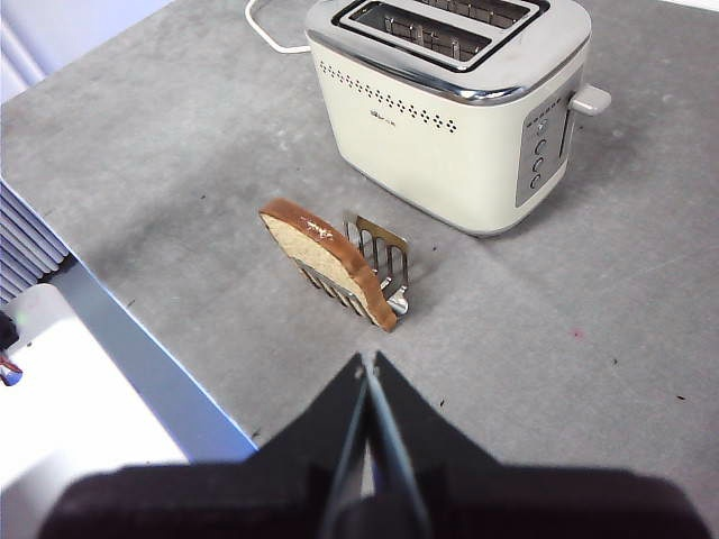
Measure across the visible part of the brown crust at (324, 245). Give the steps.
True span ≈ 13.4 cm
Edges: (274, 198), (390, 307)
Apparent span = sqrt((390 - 274)^2 + (307 - 198)^2) = 159 px
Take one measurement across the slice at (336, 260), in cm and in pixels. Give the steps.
True span ≈ 12.0 cm
Edges: (265, 206), (384, 298)
Apparent span = sqrt((384 - 265)^2 + (298 - 206)^2) = 150 px
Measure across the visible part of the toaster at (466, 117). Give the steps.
True span ≈ 24.2 cm
Edges: (329, 117), (574, 117)
Apparent span = 574 - 329 = 245 px
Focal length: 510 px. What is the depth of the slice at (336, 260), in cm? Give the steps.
Distance = focal length * true span / apparent span = 510 * 12.0 / 150 = 40.8 cm
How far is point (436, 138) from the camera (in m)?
0.430
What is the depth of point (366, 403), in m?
0.107
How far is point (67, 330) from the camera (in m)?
0.533
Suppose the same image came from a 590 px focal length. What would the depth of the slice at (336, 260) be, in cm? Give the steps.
Distance = focal length * true span / apparent span = 590 * 12.0 / 150 = 47.2 cm
